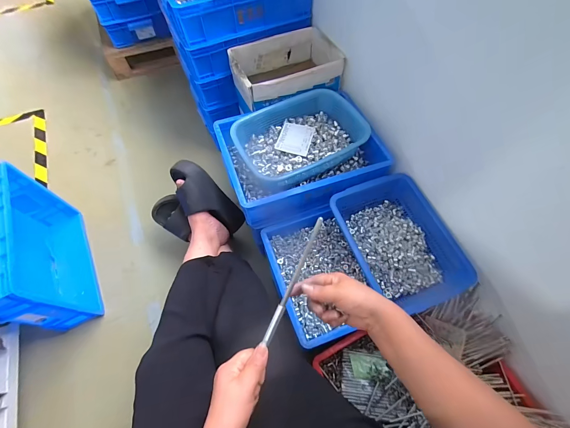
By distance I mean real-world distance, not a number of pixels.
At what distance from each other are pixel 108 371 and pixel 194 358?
51.0 cm

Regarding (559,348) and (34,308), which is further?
(34,308)

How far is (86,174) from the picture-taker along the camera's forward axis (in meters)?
1.07

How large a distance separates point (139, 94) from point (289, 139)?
865 mm

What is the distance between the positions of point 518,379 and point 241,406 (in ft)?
2.11

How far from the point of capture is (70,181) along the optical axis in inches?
42.05

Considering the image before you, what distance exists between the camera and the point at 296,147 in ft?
2.47

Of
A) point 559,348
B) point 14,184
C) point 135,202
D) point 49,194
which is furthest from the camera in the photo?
point 135,202

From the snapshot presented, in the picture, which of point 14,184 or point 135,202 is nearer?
point 14,184

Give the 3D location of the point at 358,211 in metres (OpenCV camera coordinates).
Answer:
(0.203, -0.008, 0.758)

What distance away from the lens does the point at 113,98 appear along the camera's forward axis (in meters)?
1.25

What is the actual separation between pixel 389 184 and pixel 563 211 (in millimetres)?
341

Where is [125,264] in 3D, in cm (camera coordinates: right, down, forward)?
(-52.6, 16.6, 90.8)

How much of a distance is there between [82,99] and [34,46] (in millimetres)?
980

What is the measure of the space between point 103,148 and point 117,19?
58.3cm

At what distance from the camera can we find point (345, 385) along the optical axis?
63.5cm

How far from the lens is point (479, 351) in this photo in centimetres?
62.4

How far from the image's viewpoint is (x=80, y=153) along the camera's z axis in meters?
1.11

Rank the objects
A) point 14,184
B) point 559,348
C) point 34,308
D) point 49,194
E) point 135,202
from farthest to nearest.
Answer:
point 135,202 > point 49,194 > point 14,184 > point 34,308 > point 559,348

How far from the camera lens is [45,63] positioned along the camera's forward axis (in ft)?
5.68

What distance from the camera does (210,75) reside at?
2.900 feet

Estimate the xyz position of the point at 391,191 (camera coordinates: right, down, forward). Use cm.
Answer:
(28.5, -6.0, 73.7)
